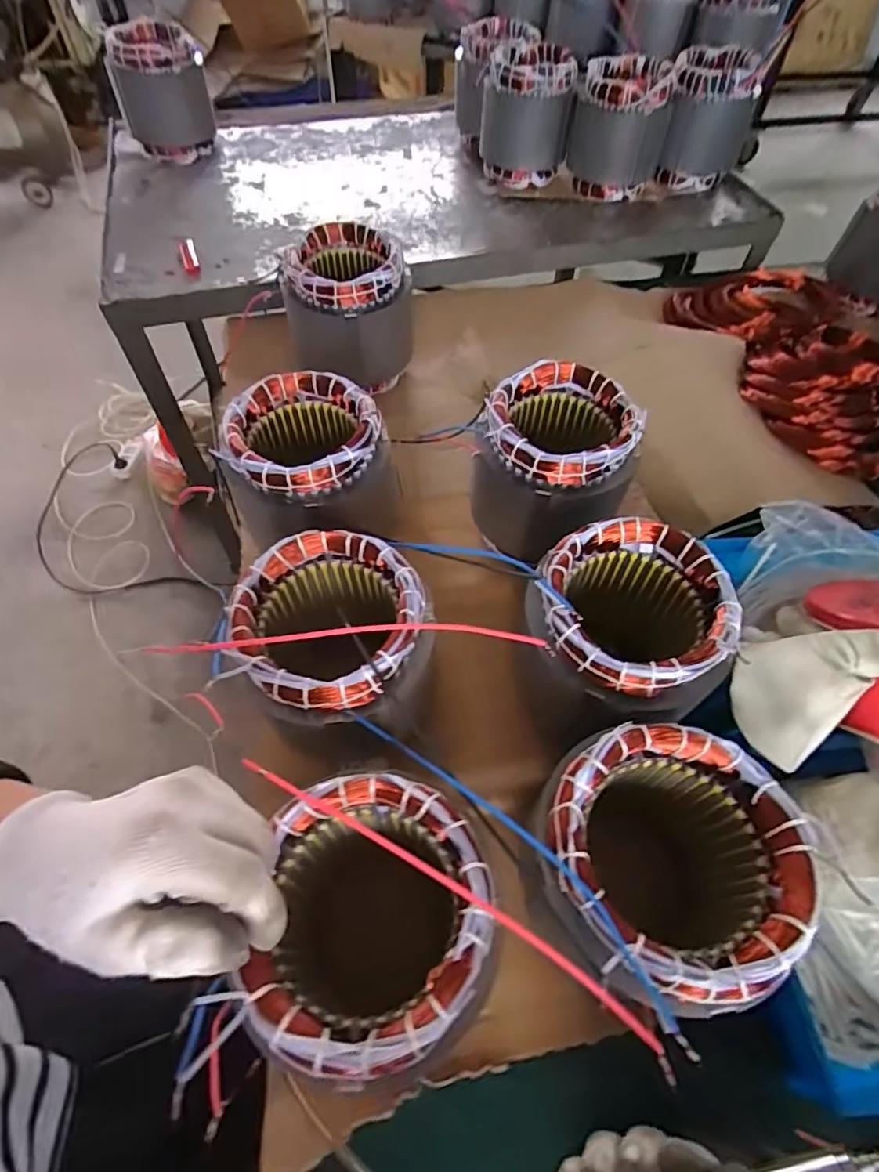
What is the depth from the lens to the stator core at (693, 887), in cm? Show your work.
Opposite edges: (676, 725), (676, 1016)
Actual span across the view ≈ 19.1 cm
Span in the image = 1016 − 725 = 291 px
Focal length ≈ 560 px
Distance = focal length × actual span ÷ span in the image = 560 × 19.1 ÷ 291 = 36.8 cm
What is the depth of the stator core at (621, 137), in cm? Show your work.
Opposite edges: (633, 53), (606, 202)
Actual span across the view ≈ 26.1 cm
Span in the image = √((633 − 606)² + (202 − 53)²) = 151 px
Distance = focal length × actual span ÷ span in the image = 560 × 26.1 ÷ 151 = 96.8 cm
